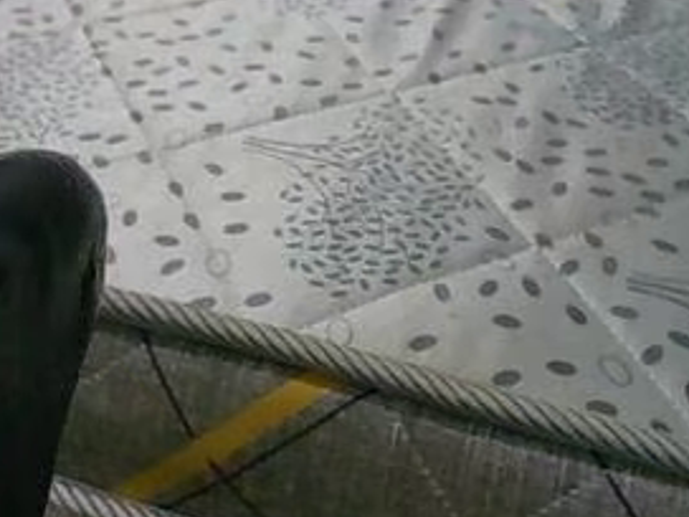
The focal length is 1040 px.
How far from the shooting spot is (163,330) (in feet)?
1.039

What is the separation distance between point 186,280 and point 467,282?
8.9cm

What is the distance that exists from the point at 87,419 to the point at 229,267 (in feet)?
0.209

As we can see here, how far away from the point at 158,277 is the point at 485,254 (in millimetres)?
105

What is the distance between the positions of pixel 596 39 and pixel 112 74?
204 millimetres

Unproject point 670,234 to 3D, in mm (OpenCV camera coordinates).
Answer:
(109, -8, 345)

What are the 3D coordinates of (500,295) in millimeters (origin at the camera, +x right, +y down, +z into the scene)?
(48, 11, 324)

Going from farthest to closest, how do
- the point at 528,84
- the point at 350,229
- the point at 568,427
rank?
the point at 528,84 → the point at 350,229 → the point at 568,427

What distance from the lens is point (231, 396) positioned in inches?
12.26

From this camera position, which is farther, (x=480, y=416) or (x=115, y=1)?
(x=115, y=1)

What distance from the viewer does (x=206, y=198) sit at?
35.6cm

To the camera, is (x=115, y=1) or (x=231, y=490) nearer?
(x=231, y=490)

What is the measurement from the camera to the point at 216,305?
1.054ft

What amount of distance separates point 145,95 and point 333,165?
0.281 ft

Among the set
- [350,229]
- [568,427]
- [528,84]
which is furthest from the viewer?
[528,84]

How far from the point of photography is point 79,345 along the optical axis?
0.326 feet

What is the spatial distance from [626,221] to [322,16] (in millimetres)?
172

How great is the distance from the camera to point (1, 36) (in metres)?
0.431

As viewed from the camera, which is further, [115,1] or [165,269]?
[115,1]

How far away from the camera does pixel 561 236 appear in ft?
1.127

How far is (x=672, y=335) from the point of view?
31.3 centimetres

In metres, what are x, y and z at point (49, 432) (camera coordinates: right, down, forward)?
(-0.025, 0.014, 0.089)

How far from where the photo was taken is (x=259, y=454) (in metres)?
0.312
